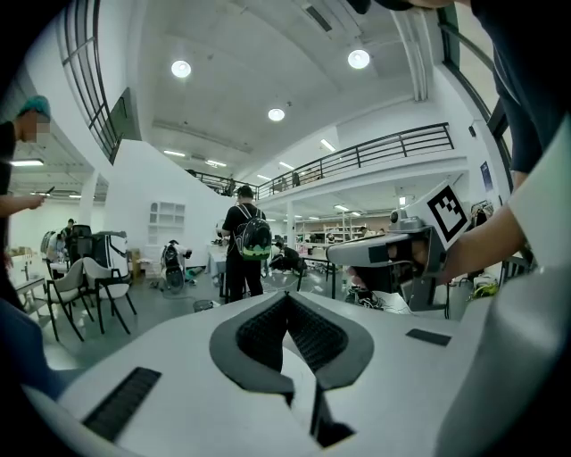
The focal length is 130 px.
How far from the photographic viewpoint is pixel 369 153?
402.0 cm

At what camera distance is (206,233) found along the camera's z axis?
4579mm

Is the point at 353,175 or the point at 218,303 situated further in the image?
the point at 353,175

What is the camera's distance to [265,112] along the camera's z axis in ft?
17.432

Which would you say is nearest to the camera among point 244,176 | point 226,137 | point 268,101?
point 268,101

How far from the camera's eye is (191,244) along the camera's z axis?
402.9 centimetres

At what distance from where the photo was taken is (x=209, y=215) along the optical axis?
15.501 ft

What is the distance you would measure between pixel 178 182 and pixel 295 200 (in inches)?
184.77

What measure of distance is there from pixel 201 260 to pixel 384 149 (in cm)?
751.2

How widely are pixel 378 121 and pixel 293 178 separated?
4546 millimetres

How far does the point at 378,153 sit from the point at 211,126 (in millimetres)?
7907

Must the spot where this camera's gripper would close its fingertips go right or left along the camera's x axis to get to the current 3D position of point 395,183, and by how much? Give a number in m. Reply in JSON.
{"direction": "right", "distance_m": 3.649}

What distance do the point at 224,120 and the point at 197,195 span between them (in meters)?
4.417

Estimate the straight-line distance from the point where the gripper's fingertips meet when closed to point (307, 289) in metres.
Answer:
3.387

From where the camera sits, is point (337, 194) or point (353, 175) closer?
point (353, 175)

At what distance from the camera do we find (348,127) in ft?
15.165

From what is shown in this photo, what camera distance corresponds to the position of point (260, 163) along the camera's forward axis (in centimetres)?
875.7

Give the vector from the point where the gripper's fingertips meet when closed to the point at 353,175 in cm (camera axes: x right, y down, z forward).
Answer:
(223.4, -172.8, 393.8)

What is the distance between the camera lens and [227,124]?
5.781m

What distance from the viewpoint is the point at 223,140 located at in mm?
6995

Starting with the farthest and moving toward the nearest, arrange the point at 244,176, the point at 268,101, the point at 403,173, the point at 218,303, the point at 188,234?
the point at 244,176 > the point at 268,101 > the point at 188,234 > the point at 403,173 > the point at 218,303

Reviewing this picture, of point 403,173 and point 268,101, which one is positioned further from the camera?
point 268,101

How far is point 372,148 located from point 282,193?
4299 mm

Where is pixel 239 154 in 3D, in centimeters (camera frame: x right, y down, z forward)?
(-326.6, -499.3, 856.6)

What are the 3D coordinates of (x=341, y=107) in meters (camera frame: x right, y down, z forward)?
(2.376, -5.104, 4.456)

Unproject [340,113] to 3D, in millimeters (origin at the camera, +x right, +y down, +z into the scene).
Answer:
(2363, -4887, 4637)

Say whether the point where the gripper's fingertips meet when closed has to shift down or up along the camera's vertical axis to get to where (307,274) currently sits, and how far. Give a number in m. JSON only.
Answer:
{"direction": "down", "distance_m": 1.599}
